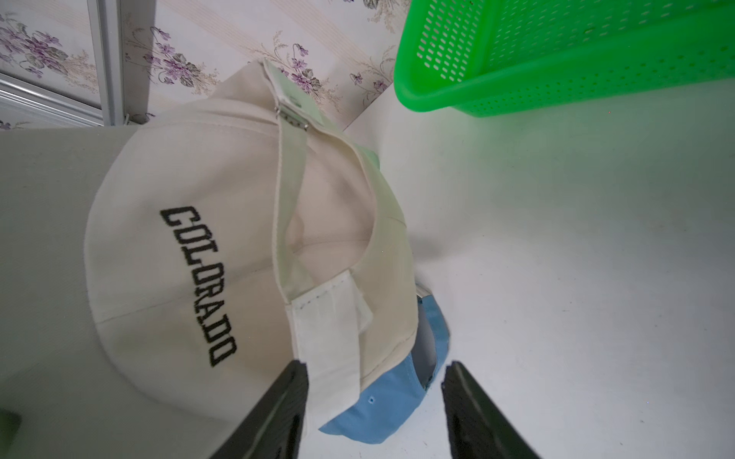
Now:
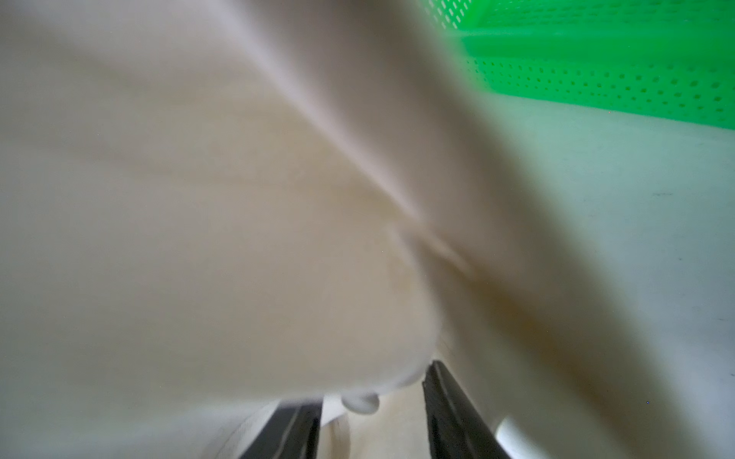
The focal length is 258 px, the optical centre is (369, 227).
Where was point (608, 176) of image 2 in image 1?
[667, 153]
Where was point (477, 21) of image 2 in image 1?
[483, 58]
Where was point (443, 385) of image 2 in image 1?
on the gripper
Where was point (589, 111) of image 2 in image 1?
[622, 100]
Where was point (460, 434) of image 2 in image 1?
on the gripper
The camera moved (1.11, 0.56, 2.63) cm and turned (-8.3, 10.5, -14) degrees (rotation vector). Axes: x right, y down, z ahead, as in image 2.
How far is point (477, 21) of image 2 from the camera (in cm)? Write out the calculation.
Match in image 1: (483, 58)
Lens distortion: small, but non-square pixels can throw off triangulation
Depth by eye ~ 28.0 cm
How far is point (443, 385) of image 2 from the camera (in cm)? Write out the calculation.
Match in image 1: it moves with the camera, so can't triangulate
Depth by eye ~ 7.9 cm
